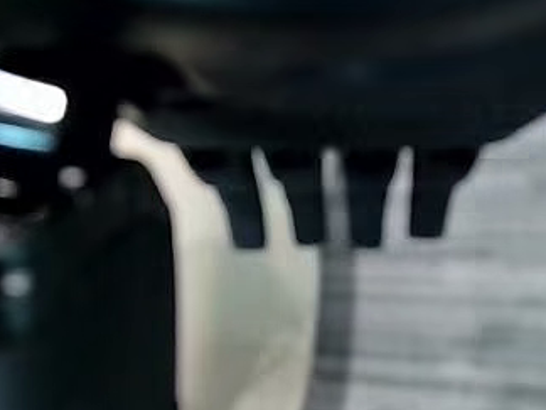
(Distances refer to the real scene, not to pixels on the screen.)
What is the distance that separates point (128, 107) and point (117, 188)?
0.59 inches

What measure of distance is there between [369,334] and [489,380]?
0.521 feet

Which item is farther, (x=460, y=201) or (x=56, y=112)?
(x=460, y=201)

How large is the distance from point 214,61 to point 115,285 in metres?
0.040

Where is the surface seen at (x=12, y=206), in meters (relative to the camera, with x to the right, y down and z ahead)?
(-0.035, 0.001, 0.078)

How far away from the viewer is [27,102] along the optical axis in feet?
0.239

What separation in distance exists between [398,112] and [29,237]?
0.048m

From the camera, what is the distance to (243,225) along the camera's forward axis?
130 mm

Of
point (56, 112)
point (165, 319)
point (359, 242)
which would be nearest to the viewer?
point (56, 112)

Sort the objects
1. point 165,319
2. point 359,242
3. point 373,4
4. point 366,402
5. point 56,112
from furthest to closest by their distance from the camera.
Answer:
point 366,402, point 359,242, point 165,319, point 56,112, point 373,4

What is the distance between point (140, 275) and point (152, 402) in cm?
2.4

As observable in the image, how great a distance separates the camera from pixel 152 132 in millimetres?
79

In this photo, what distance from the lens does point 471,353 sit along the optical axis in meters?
0.569

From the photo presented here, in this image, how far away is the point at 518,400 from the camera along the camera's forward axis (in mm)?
529

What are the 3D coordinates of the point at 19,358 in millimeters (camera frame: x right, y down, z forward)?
(-31, 19, 69)

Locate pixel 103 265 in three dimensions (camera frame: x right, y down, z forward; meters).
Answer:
(-0.024, 0.009, 0.080)

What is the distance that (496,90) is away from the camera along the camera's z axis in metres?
0.060

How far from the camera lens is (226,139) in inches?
3.18

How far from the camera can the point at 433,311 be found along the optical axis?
0.606m

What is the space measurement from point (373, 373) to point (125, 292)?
58.5 cm

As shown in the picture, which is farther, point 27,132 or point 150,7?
point 27,132

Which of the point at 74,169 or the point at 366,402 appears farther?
the point at 366,402

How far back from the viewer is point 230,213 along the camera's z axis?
12.8cm
